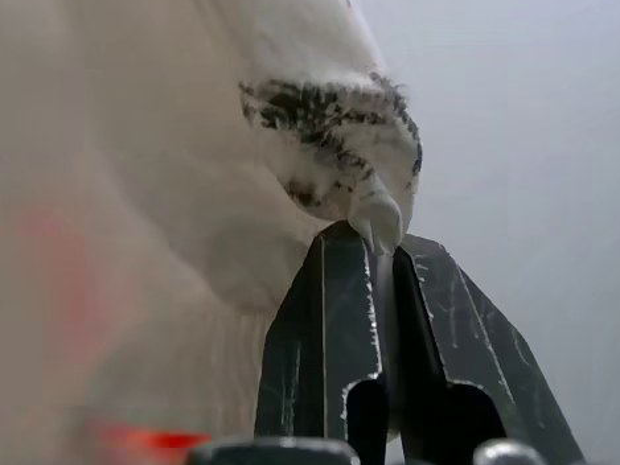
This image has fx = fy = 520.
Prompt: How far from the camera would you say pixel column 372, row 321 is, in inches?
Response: Roughly 2.6in.

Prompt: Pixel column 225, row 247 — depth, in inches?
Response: 4.2in.

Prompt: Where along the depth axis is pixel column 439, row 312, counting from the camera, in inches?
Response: 2.7in, roughly.

